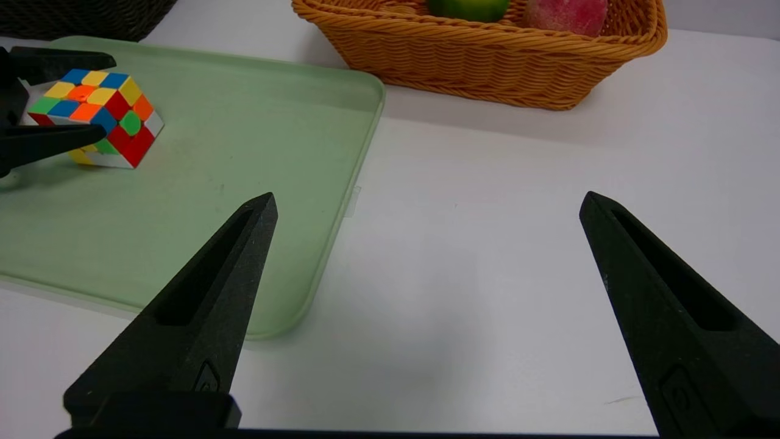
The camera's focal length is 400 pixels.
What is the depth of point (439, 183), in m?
0.321
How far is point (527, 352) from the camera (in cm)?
24.6
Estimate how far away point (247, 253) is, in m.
0.094
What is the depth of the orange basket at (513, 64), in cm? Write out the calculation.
Real size ~ 24.7 cm
Edge pixels: (340, 54), (648, 54)
Size in pixels = 648 - 340 = 308 px
Depth = focal length * real size / size in pixels = 400 * 24.7 / 308 = 32.1 cm
